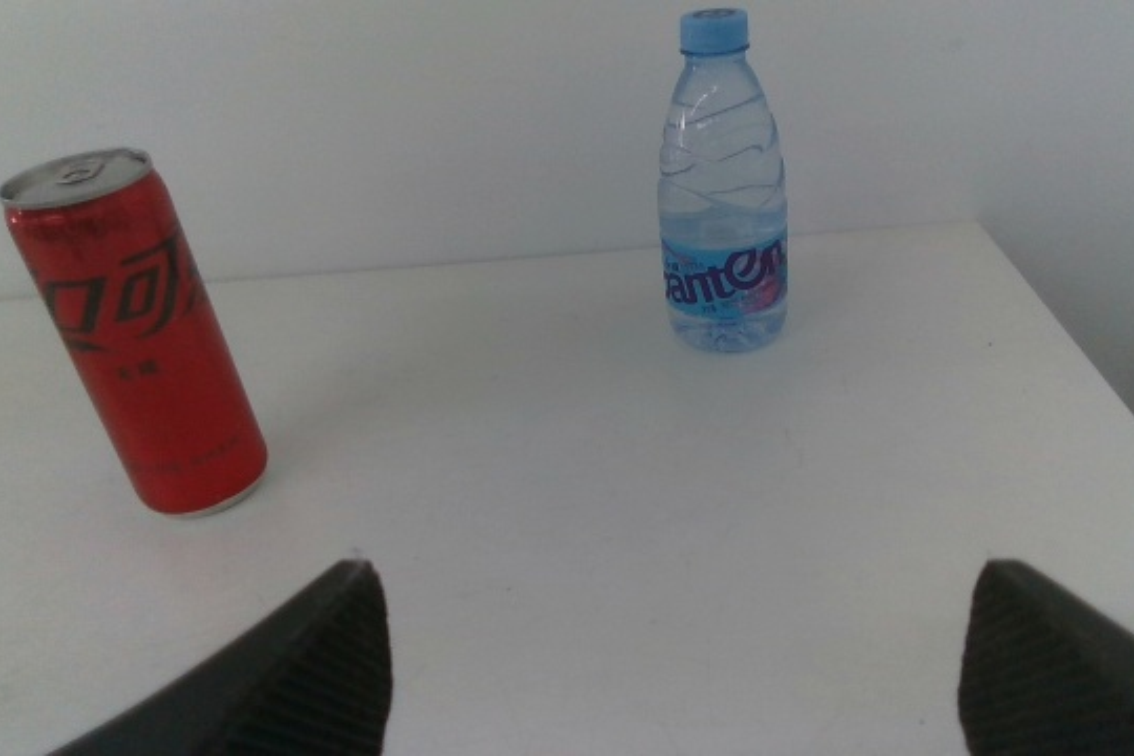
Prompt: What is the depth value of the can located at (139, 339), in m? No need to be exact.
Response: Roughly 0.37m from the viewpoint.

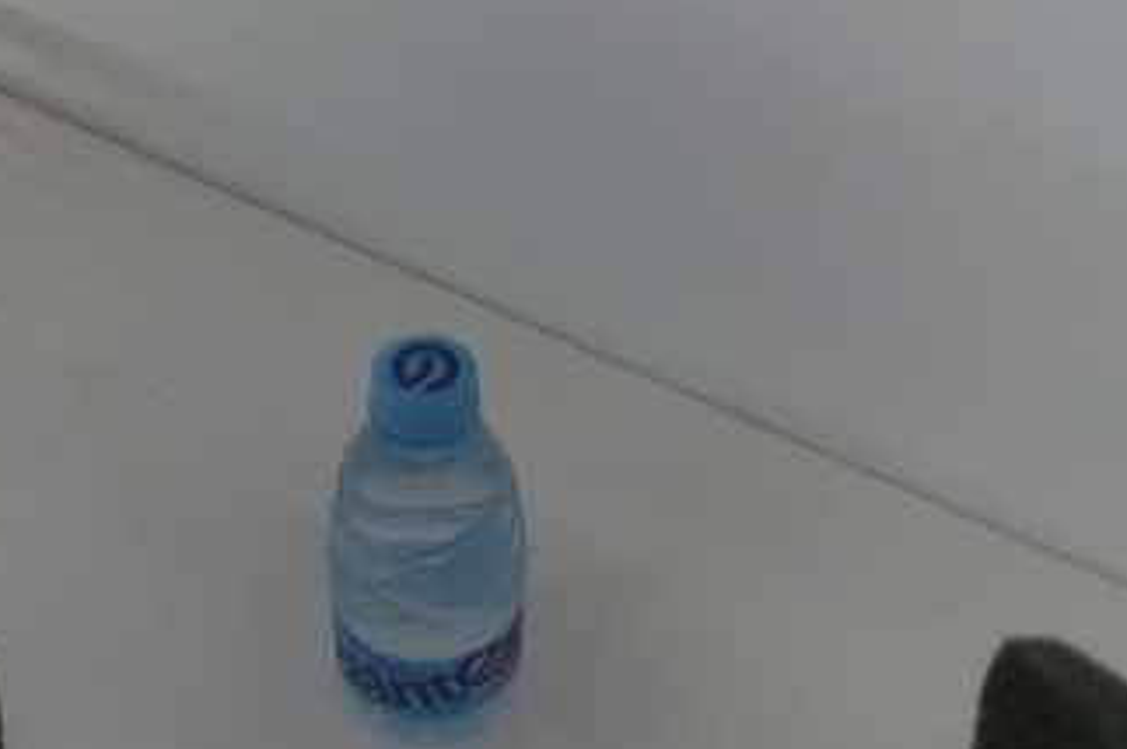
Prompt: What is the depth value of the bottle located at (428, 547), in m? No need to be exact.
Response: Roughly 0.46m from the viewpoint.

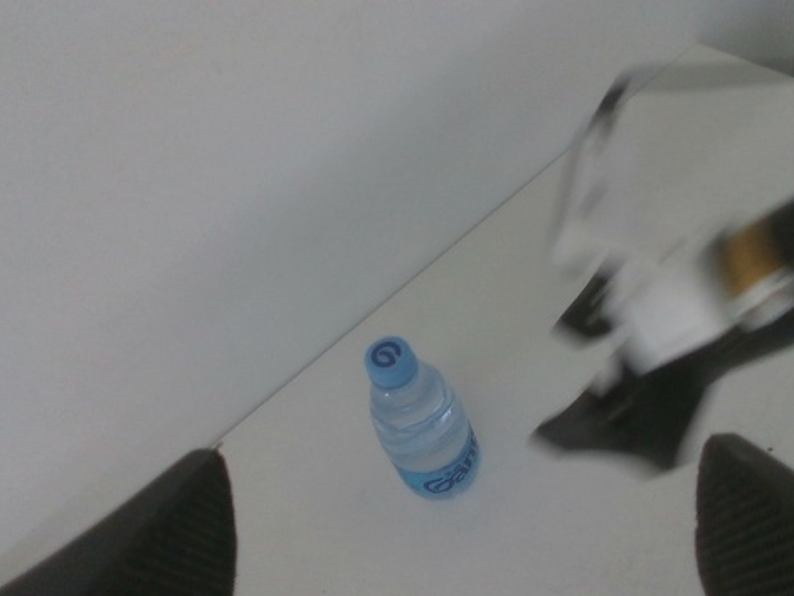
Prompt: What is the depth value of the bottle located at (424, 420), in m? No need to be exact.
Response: Roughly 0.52m from the viewpoint.

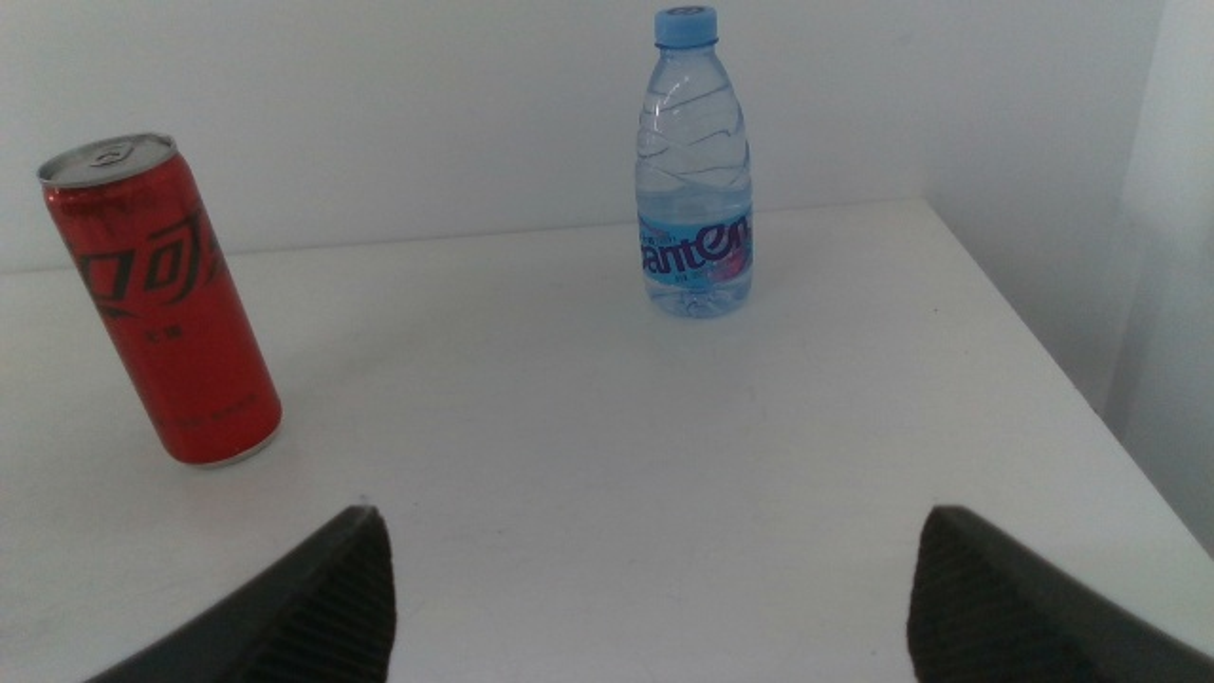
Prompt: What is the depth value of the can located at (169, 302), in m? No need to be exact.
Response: Roughly 0.37m from the viewpoint.

